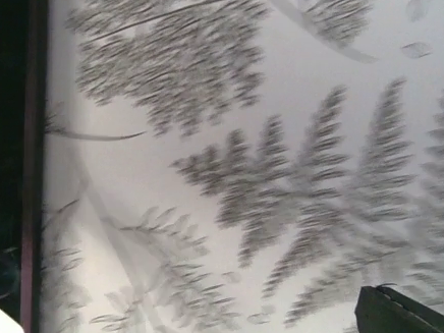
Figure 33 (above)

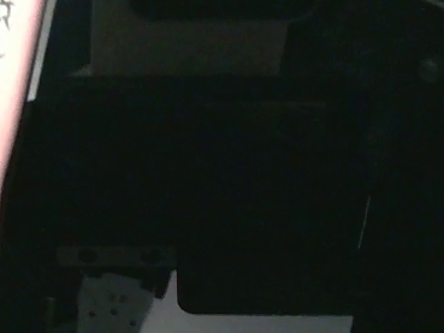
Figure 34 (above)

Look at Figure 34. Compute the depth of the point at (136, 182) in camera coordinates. 71 mm.
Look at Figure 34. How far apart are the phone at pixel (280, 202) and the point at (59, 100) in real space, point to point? It comes to 34 mm.
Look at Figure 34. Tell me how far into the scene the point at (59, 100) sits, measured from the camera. Around 65 mm.
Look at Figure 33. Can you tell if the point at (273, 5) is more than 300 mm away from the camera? no
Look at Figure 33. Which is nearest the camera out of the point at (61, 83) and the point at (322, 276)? the point at (61, 83)
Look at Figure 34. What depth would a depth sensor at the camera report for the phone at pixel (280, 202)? The camera is 75 mm from the phone at pixel (280, 202).
